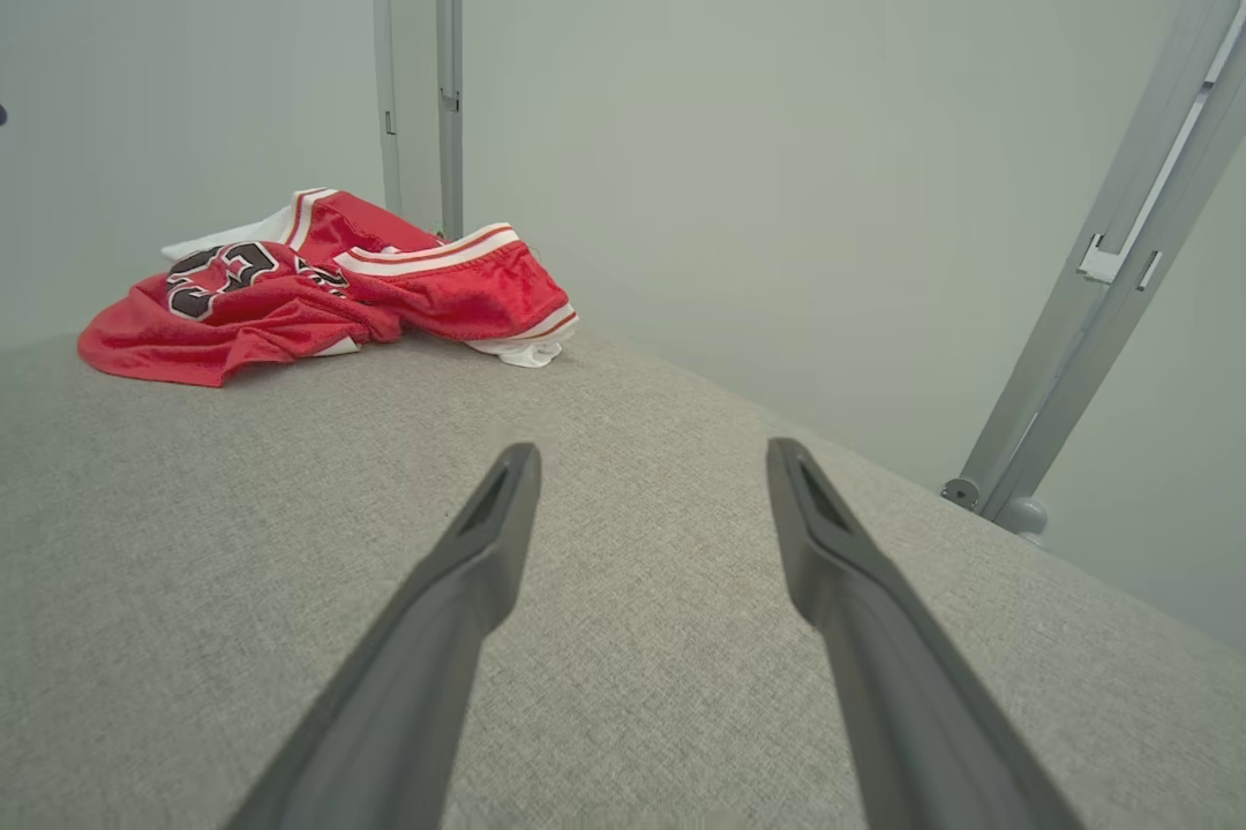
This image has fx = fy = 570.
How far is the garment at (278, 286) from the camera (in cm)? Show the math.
Physical span: about 29.2 cm
Opposite edges: (126, 296), (544, 270)
Span in pixels = sqrt((544 - 126)^2 + (296 - 270)^2) = 419 px
Distance = focal length * physical span / span in pixels = 570 * 29.2 / 419 = 39.7 cm
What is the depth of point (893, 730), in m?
0.063
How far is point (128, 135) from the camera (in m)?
0.742
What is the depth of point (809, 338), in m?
0.694
